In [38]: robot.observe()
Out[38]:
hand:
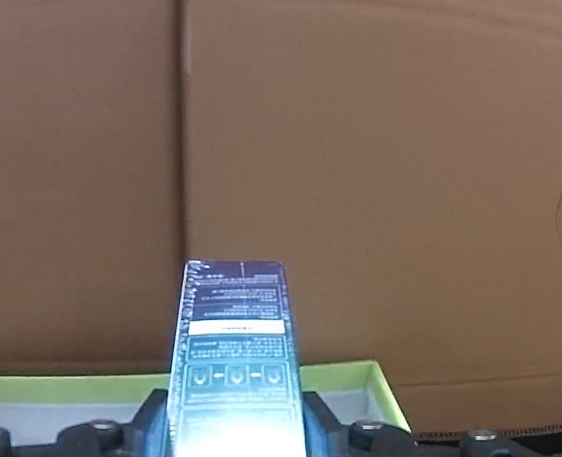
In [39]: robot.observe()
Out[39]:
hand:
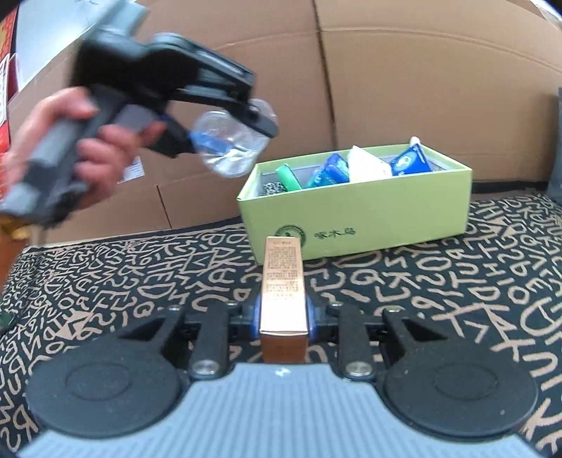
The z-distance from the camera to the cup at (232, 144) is 184 millimetres.
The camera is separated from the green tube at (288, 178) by 365 millimetres.
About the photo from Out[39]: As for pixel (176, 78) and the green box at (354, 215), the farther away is the green box at (354, 215).
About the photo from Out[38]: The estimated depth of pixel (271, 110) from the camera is 278 millimetres.
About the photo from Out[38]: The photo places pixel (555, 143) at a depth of 305 millimetres.
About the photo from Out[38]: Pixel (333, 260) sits 308 millimetres from the camera.
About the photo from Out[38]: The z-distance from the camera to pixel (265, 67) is 271 millimetres.
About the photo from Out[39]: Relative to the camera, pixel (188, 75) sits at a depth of 137 millimetres.
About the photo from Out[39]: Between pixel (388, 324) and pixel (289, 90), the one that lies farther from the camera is pixel (289, 90).
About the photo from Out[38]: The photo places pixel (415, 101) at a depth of 287 millimetres.
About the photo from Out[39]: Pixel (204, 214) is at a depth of 430 millimetres.
